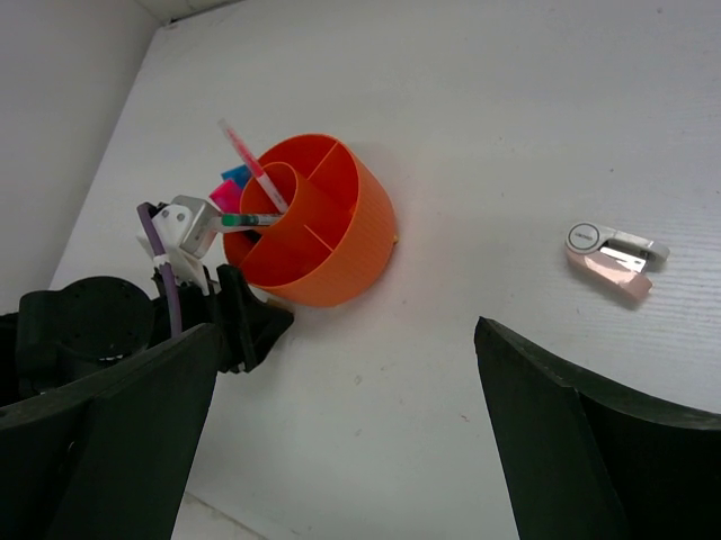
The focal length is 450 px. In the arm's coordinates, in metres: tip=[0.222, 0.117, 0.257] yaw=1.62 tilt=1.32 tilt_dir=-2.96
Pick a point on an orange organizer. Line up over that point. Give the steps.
Orange organizer: pixel (313, 246)
Where the gripper would land: (507, 406)
Error right in the picture ≈ -0.133 m
Error up in the picture ≈ 0.138 m
Picture right, in the arm's axes = (cos(yaw), sin(yaw)) = (cos(1.62), sin(1.62)) = (-0.049, 0.999)
Picture up, in the arm's axes = (-sin(yaw), cos(yaw)) = (-0.999, -0.049)
Move = error right × picture right + error up × picture up = -0.133 × (-0.049, 0.999) + 0.138 × (-0.999, -0.049) = (-0.131, -0.140) m
Goal = tip + move = (0.222, 0.117) + (-0.131, -0.140) = (0.091, -0.023) m
Length of the move = √((-0.131)² + (-0.140)²) = 0.192 m
Lined up already (within 0.02 m)? 0.192 ≥ 0.02, so no
